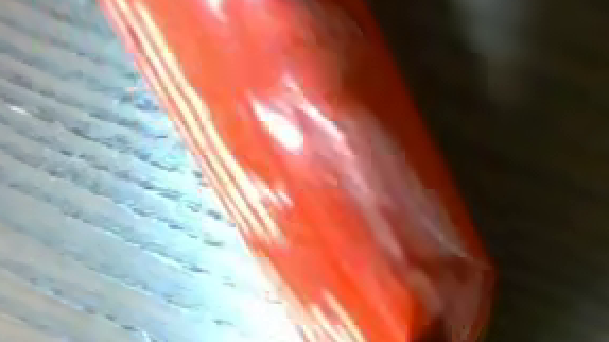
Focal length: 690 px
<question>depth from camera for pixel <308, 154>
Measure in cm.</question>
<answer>8.2</answer>
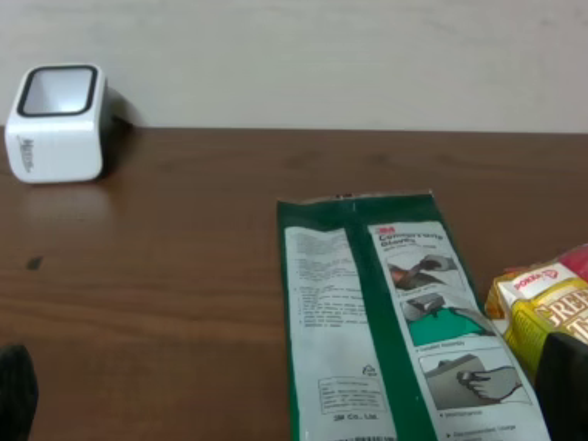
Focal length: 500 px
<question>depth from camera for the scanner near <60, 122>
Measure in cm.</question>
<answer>46.5</answer>
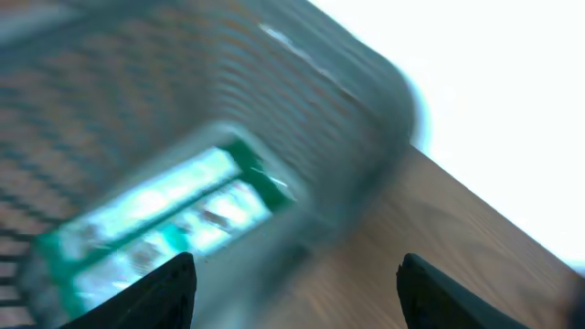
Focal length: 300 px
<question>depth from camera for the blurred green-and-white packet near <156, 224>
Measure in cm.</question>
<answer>40.4</answer>
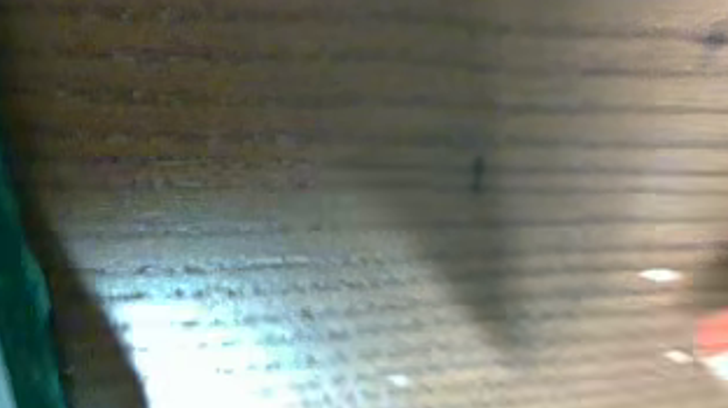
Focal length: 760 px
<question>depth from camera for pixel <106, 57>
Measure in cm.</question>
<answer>8.1</answer>
